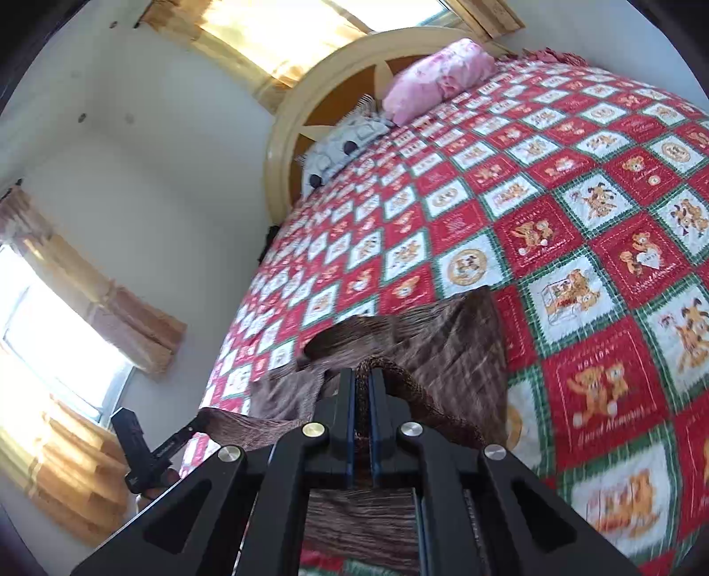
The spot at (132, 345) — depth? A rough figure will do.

113 cm

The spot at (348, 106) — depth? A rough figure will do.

124 cm

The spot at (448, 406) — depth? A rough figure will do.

21 cm

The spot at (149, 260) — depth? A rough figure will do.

147 cm

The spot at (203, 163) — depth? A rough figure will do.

160 cm

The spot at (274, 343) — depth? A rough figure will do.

57 cm

